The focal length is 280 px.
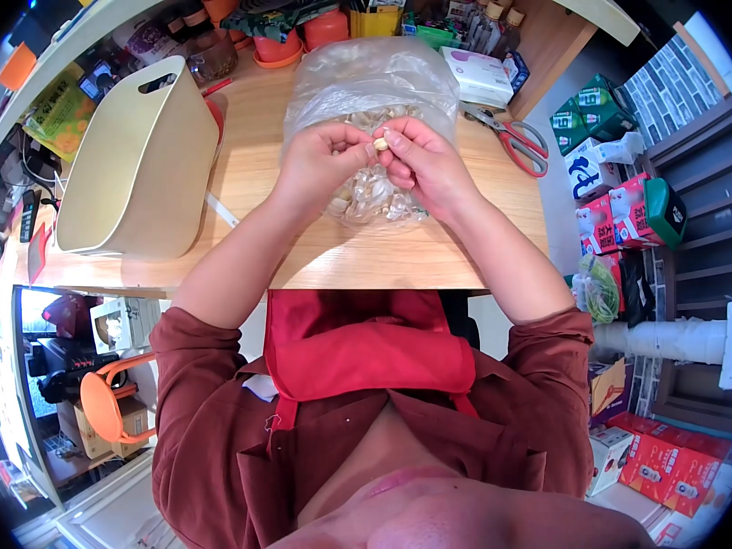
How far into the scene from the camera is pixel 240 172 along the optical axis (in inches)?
13.71

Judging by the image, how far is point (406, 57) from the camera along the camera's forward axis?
27.1 centimetres

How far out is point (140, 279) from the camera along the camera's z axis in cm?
32.4

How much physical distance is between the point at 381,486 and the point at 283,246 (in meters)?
0.251

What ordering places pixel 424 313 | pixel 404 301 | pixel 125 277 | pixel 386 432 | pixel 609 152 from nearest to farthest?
1. pixel 386 432
2. pixel 125 277
3. pixel 424 313
4. pixel 404 301
5. pixel 609 152

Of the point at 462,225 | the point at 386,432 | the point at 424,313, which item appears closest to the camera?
the point at 386,432

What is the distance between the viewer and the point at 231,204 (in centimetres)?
34.1

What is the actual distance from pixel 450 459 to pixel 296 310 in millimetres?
448

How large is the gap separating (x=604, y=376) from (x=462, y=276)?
108.2 cm

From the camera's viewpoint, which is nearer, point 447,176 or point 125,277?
point 447,176

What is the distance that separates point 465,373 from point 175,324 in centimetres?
31.0

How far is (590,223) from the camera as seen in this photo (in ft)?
3.508

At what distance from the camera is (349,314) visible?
2.029ft

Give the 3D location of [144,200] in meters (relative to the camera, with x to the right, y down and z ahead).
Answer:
(-0.214, -0.074, 0.202)

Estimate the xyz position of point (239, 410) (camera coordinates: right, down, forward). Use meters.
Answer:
(-0.112, 0.120, 0.209)

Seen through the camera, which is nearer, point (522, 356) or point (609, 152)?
point (522, 356)

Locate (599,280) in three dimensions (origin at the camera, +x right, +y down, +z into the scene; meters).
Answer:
(0.971, 0.019, 0.867)

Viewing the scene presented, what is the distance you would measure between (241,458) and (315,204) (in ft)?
0.728

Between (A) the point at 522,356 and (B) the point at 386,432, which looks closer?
(B) the point at 386,432

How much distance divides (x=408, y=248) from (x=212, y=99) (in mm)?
417

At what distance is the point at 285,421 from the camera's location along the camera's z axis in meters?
0.203

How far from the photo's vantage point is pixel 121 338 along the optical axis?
78.8 centimetres

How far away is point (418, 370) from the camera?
0.843ft
